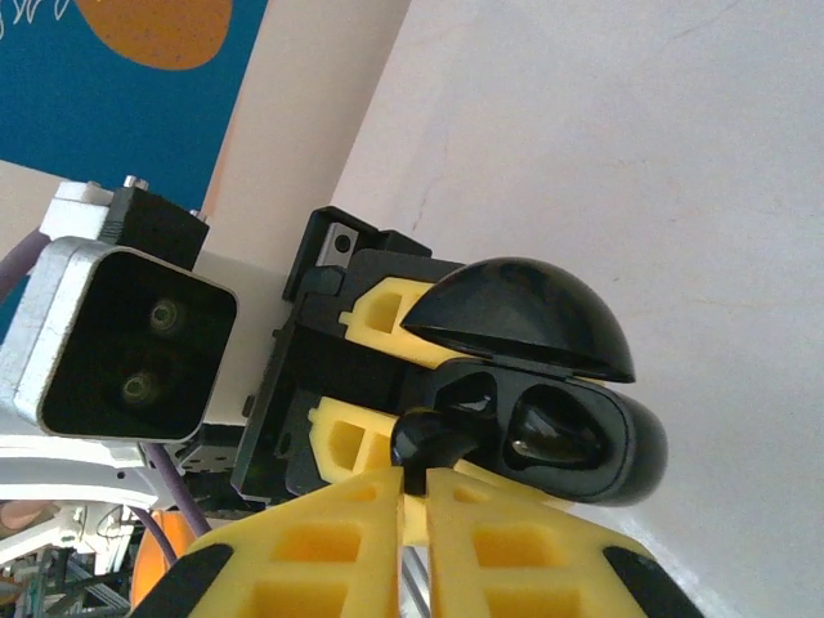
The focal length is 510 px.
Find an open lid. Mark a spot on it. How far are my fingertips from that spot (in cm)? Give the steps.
Where the fingertips would meet: pixel (416, 489), depth ≈ 9.4 cm
Open lid: pixel (528, 309), depth ≈ 8.4 cm
Ahead = object depth - fingertip depth = 8.4 - 9.4 = -1.0 cm
Right of the fingertips ≈ 1.8 cm
Down from the fingertips ≈ -3.4 cm
Distance = √(ahead² + right² + down²) = √((-1.0)² + 1.8² + (-3.4)²) = 4.0 cm
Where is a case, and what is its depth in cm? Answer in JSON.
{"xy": [625, 453], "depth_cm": 8.0}
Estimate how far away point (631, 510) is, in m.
0.250
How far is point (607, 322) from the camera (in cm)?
8.3
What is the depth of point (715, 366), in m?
0.231
